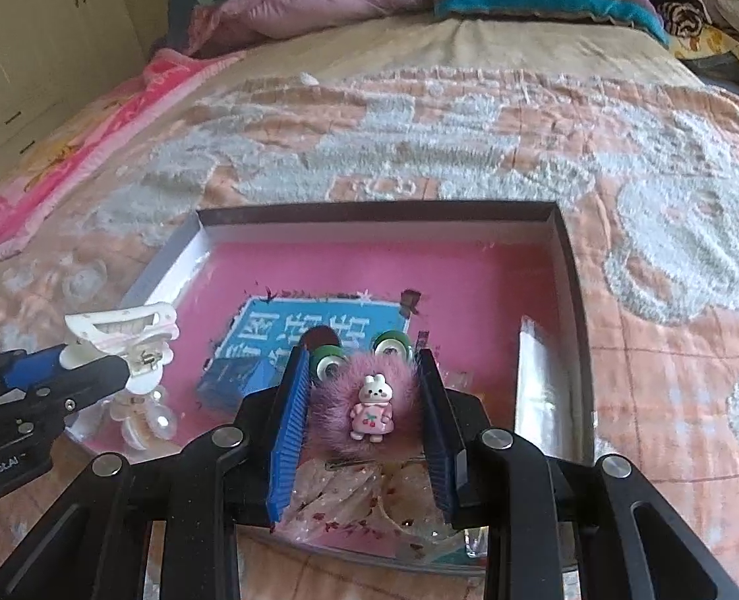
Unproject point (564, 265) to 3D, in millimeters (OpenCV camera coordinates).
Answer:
(119, -19, 225)

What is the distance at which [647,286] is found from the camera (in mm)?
229

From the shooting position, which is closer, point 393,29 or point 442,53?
point 442,53

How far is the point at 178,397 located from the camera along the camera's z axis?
24.2 cm

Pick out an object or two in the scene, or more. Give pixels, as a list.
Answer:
- fuzzy purple hair tie (364, 409)

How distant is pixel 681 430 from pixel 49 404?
299mm

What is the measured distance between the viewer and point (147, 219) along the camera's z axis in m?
0.411

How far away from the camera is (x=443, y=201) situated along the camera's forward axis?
27.5 cm

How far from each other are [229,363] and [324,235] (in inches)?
5.40

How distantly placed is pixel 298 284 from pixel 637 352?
0.771 ft

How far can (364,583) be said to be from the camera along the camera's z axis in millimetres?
156

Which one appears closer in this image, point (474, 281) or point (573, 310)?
point (573, 310)

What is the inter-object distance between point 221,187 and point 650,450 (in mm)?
449

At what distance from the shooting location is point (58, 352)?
0.164 metres

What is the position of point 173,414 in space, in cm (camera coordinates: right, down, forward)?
(-11.9, 7.3, 22.2)

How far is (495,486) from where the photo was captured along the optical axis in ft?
0.228

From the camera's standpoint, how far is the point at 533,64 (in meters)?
0.549

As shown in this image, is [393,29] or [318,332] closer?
[318,332]
